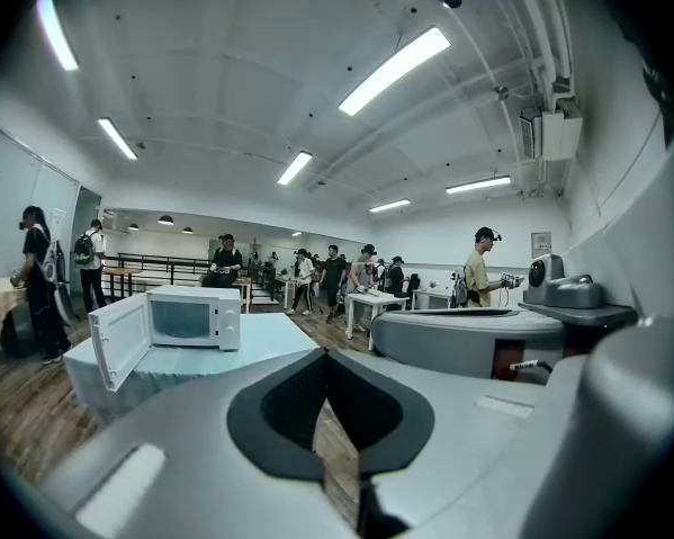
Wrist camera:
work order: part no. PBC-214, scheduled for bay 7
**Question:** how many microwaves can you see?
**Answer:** there's just one microwave.

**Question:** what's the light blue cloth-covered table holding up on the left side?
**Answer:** a white microwave is sitting on top of it.

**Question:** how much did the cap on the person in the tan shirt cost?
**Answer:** i can't tell what the cap cost from a photo.

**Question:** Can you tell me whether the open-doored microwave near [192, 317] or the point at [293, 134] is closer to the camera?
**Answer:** the open-doored microwave near [192, 317]

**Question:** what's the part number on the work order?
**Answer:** the part number is PBC-214.

